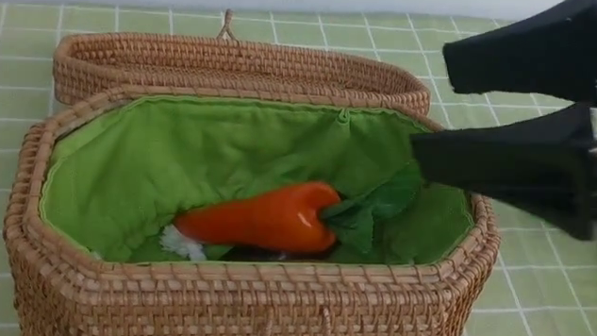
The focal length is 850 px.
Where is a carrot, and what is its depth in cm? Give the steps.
Position in the image: (262, 217)
Endpoints: (175, 218), (321, 218)
Size in the image = 321 − 175 = 146 px
Real size ≈ 9.5 cm
Distance from the camera = focal length × real size / size in the image = 850 × 9.5 / 146 = 55.3 cm
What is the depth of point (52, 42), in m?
0.732
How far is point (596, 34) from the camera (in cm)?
34.9
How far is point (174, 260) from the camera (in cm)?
52.6
